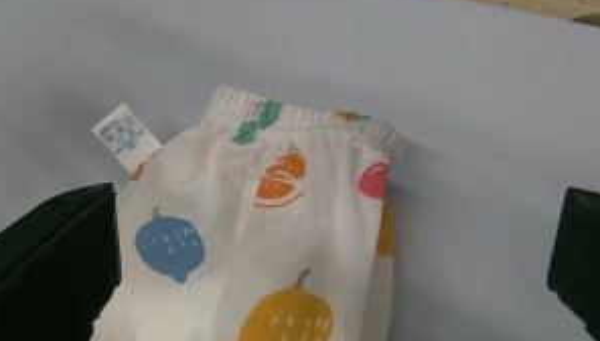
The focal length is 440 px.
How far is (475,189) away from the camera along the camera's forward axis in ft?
0.60

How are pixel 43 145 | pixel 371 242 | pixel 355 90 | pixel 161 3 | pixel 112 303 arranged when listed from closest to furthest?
1. pixel 371 242
2. pixel 112 303
3. pixel 355 90
4. pixel 43 145
5. pixel 161 3

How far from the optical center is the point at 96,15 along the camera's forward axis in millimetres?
351

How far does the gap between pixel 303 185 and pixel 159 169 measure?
0.08m

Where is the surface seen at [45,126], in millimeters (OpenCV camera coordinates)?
(-168, -29, 285)

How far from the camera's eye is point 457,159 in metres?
0.19

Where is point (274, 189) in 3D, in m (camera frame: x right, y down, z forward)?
(-0.010, 0.007, 0.170)

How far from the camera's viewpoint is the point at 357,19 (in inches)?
10.23

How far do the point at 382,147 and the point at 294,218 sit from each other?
0.04 m

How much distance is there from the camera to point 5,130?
0.30 metres

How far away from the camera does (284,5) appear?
288mm

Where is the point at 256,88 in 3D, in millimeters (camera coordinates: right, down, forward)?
(-25, -47, 251)

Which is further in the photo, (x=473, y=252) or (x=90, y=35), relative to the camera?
(x=90, y=35)

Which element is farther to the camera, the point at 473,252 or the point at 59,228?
the point at 473,252

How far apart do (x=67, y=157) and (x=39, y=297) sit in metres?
0.23

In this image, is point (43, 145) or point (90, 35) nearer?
point (43, 145)

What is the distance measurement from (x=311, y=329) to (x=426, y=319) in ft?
0.14

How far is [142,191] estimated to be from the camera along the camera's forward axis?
19.9 cm

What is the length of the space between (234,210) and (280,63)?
0.11 meters

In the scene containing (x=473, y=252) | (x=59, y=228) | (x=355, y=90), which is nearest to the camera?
(x=59, y=228)

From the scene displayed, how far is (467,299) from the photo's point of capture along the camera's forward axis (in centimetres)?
16.0

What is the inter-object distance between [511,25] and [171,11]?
0.23 meters

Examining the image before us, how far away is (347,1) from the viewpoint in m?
0.27
